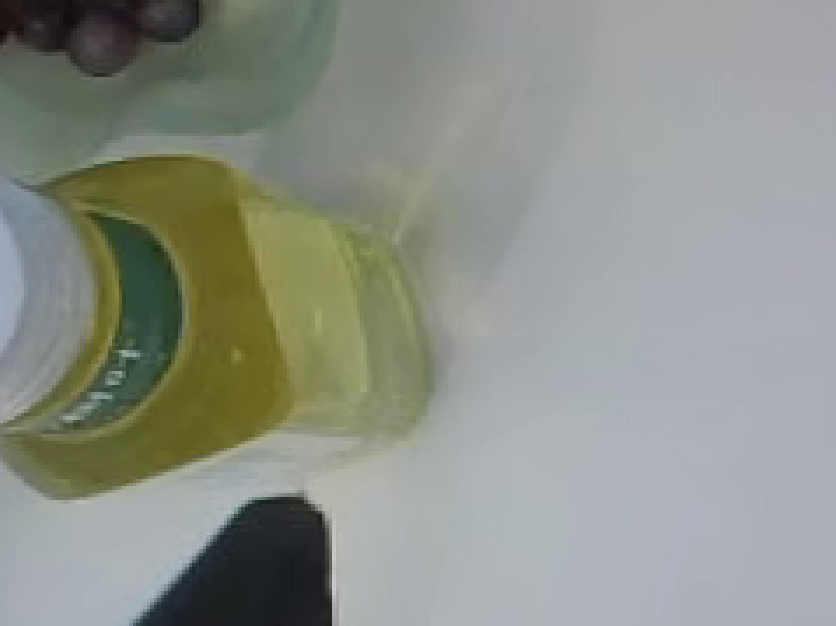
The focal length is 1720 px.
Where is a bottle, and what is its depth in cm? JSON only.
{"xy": [131, 319], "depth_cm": 29.0}
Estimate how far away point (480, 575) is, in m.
0.442
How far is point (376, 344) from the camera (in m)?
0.403
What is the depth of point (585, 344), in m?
0.448
